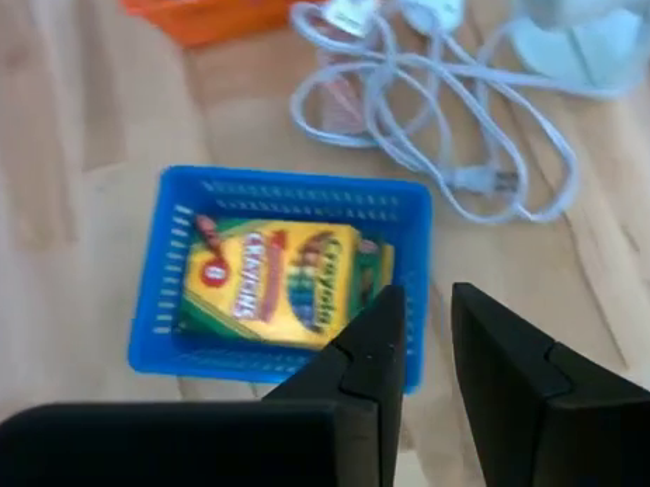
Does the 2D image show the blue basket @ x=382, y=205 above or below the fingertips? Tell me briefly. In the 2D image, the blue basket @ x=382, y=205 is above the fingertips.
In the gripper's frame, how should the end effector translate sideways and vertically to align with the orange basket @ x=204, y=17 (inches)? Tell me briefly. Move 5.5 in to the left and 3.3 in up.
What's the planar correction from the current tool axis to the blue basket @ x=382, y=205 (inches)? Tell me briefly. Go 0.7 in to the left and 1.0 in down.
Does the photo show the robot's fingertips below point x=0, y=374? No.
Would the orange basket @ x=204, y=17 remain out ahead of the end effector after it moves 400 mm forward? No
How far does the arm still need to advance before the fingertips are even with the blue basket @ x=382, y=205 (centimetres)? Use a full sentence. The forward offset of the blue basket @ x=382, y=205 from the gripper's fingertips along the gripper's axis is 16.2 cm.
